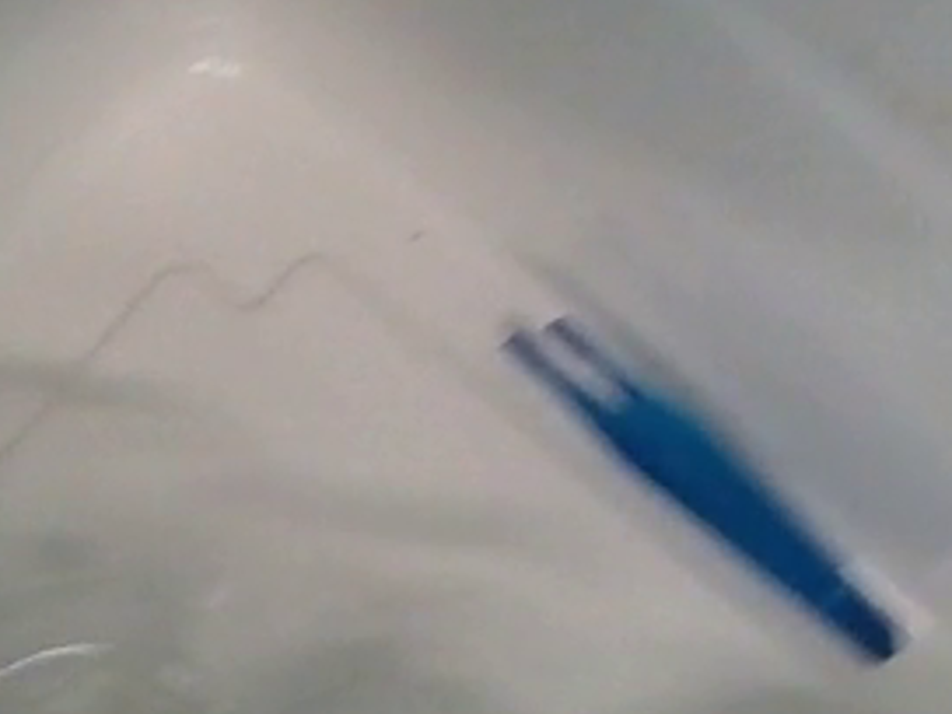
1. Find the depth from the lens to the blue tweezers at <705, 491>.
11.5 inches, roughly.
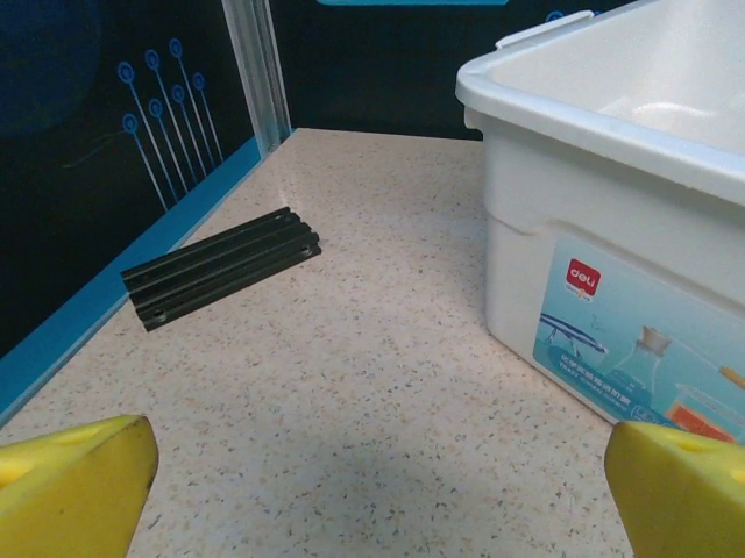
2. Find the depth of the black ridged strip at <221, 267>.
14.3 inches, roughly.
